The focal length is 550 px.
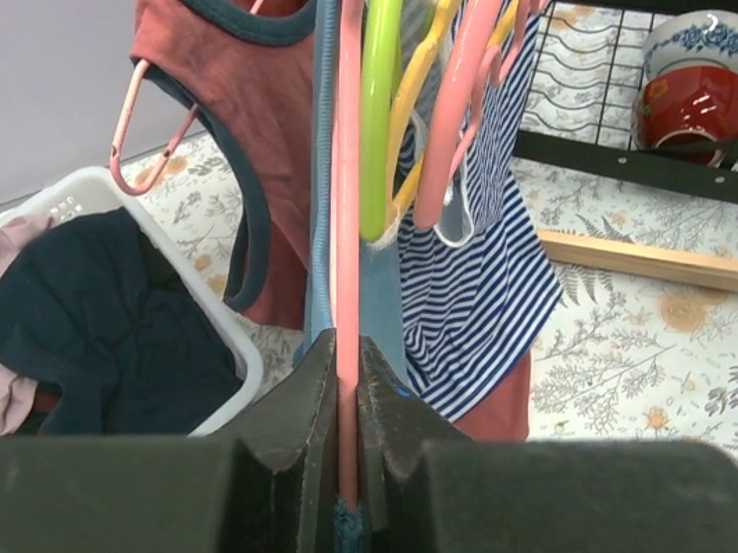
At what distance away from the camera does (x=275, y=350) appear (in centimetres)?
58.3

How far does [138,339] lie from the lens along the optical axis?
1.725ft

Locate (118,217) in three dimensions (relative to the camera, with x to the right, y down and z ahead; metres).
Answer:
(-0.259, -0.061, 0.556)

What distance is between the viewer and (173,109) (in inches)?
28.35

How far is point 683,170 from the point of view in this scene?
56.8cm

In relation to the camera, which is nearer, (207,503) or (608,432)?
(207,503)

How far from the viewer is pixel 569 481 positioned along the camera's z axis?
32 mm

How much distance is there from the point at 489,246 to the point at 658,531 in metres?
0.531

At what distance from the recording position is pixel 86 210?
1.997ft

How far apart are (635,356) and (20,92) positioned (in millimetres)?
745

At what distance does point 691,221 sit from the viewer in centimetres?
60.4

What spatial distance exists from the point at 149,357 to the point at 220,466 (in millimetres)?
526

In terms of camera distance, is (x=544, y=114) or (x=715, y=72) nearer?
(x=715, y=72)

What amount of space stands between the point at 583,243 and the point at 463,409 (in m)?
0.207

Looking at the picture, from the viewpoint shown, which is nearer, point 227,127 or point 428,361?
point 227,127

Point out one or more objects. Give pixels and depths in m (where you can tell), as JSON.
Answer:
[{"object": "white basket", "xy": [86, 199], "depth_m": 0.600}, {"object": "red bowl", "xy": [691, 88], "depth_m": 0.553}, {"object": "lime-green hanger", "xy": [382, 109]}]

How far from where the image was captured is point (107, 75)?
0.654 metres

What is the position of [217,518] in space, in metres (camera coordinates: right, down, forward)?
(-0.011, 0.017, 0.038)
